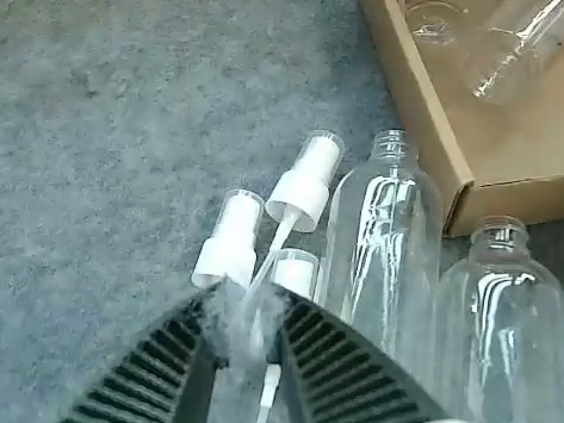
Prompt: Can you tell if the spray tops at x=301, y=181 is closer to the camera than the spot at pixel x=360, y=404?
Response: No

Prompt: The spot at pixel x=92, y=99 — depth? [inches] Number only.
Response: 11.0

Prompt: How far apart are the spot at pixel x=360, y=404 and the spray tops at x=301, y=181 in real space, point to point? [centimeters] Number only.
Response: 13.9

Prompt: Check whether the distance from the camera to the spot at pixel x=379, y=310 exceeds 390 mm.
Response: No

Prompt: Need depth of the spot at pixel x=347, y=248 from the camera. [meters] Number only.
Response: 0.194

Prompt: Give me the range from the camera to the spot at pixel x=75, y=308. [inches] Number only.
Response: 8.8

